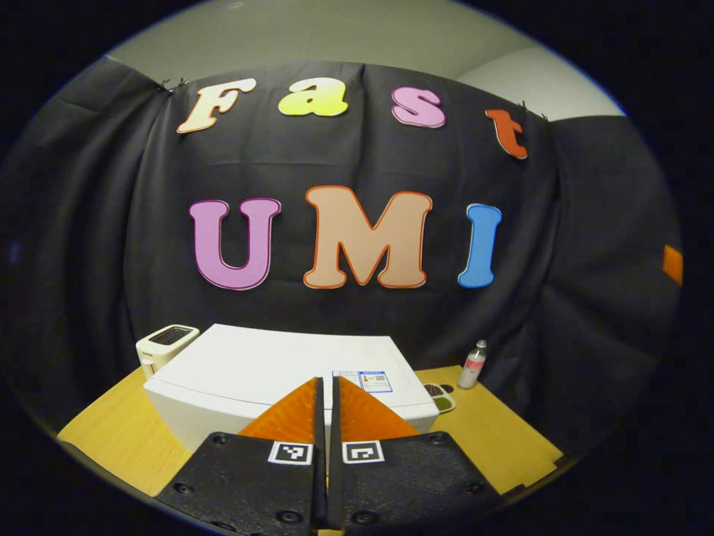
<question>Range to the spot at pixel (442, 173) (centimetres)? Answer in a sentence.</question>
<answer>From the lens, the spot at pixel (442, 173) is about 63.4 centimetres away.</answer>
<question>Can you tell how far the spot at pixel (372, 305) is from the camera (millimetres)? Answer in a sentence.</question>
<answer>The estimated depth of the spot at pixel (372, 305) from the camera is 654 millimetres.</answer>
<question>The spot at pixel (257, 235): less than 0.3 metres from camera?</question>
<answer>No</answer>
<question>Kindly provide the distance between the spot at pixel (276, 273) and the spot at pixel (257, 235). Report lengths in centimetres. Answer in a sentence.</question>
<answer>distance from the spot at pixel (276, 273) to the spot at pixel (257, 235) is roughly 13.0 centimetres</answer>
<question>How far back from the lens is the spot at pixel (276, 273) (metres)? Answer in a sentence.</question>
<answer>The spot at pixel (276, 273) appears at a camera distance of 0.619 metres.</answer>
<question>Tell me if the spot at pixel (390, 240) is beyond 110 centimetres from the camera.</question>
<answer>No</answer>
